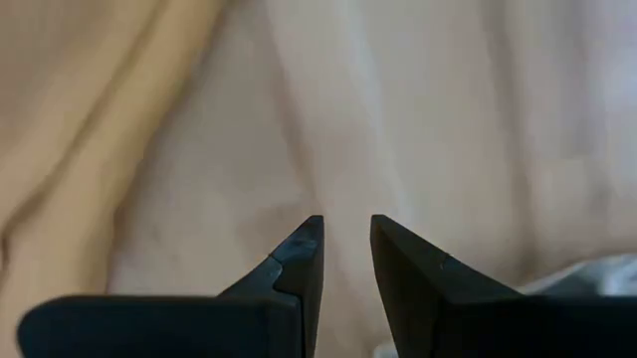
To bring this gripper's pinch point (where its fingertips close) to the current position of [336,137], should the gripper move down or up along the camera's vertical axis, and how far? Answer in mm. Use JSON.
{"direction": "up", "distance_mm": 40}

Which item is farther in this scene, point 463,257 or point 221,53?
point 463,257

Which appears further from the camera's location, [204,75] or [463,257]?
[463,257]

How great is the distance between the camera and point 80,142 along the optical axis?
0.14 meters

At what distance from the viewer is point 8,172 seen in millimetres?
137

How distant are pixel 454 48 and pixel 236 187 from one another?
132mm

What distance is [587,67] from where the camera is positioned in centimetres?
17.9

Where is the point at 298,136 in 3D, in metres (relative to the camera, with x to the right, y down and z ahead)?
(-0.011, -0.022, 0.160)

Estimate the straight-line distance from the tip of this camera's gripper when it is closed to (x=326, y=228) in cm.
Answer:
6.4

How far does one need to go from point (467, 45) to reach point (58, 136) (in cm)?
19.7

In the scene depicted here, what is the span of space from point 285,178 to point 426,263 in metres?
0.10

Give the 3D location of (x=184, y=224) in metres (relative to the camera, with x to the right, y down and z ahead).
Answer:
(-0.067, 0.022, 0.160)

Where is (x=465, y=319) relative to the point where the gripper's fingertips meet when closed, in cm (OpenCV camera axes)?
(1.3, 0.5, -5.7)

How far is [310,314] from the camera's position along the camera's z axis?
7.0cm

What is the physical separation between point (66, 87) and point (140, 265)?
0.289 ft

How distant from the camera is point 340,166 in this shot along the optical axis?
6.55 inches

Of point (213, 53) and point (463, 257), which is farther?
point (463, 257)

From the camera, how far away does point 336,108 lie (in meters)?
0.16

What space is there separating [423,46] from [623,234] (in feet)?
0.62

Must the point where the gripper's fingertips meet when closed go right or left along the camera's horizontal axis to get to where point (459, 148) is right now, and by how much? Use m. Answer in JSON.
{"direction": "right", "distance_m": 0.066}

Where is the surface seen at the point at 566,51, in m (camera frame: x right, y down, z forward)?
(0.136, -0.071, 0.175)

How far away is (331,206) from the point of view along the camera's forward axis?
0.559 ft

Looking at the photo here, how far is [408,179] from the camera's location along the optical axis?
174 mm

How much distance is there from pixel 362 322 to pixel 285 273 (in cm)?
14.5

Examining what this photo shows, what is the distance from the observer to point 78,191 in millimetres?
143
